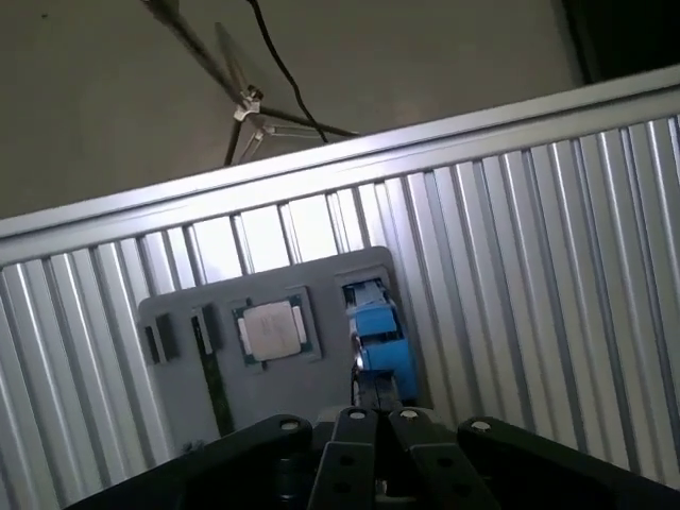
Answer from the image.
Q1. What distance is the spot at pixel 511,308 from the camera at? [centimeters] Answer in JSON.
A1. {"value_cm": 33.9}

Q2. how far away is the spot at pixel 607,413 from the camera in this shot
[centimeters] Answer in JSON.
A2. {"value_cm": 34.2}

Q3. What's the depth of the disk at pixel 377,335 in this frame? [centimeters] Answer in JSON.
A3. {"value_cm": 17.5}

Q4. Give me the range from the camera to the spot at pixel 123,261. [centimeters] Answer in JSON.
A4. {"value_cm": 33.6}

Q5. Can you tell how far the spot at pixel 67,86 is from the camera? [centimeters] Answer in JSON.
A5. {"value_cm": 111.6}

